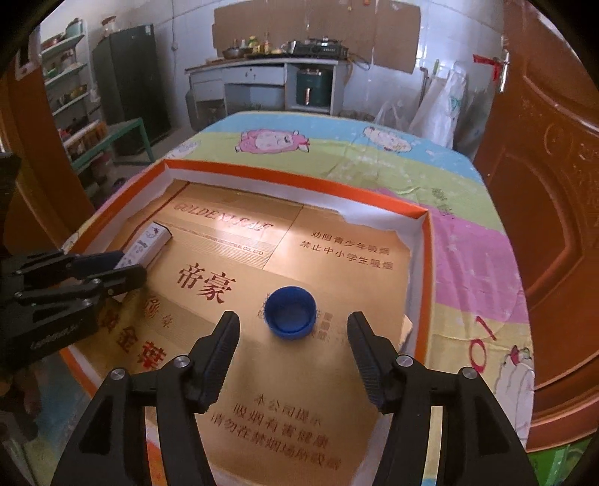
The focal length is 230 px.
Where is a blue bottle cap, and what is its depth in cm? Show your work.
Location: (291, 313)
Endpoints: (289, 285), (289, 340)
Size in the image = 340 − 285 = 55 px
Actual size ≈ 3.2 cm
Distance = focal length × actual size ÷ size in the image = 230 × 3.2 ÷ 55 = 13.4 cm
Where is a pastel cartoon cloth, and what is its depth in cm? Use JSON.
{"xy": [336, 148], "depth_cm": 30.7}
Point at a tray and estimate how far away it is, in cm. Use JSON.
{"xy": [300, 183], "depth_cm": 20.0}
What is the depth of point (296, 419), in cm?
10.5
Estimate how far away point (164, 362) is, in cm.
12.2
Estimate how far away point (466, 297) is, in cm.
15.4
